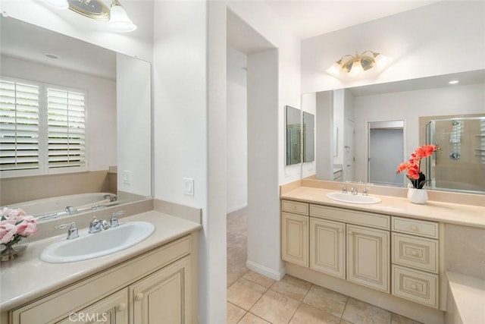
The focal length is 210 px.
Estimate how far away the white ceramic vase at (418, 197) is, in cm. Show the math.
Endpoints: (407, 195), (427, 195)
Actual size ≈ 18.8 cm
Apparent size = 427 − 407 = 20 px
Depth = focal length × actual size ÷ apparent size = 210 × 18.8 ÷ 20 = 197.4 cm
